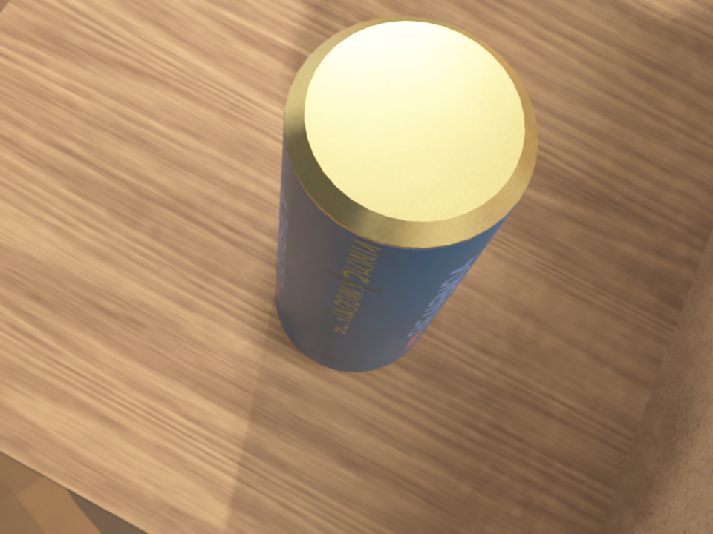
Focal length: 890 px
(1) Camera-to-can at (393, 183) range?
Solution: About 17.4 centimeters.
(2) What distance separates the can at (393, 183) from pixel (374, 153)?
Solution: They're about 0.7 centimeters apart.
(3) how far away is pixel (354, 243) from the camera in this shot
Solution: Estimated at 18.0 centimeters.
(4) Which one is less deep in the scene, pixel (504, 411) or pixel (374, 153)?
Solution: Should be pixel (374, 153).
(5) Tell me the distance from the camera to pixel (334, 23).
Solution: Approximately 33.9 centimeters.
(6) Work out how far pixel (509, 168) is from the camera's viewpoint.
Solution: Pixel (509, 168) sits about 17.7 centimeters away.
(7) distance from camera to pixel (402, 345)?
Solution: About 26.9 centimeters from the camera.
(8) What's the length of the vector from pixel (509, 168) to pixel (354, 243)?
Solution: Roughly 3.4 centimeters.
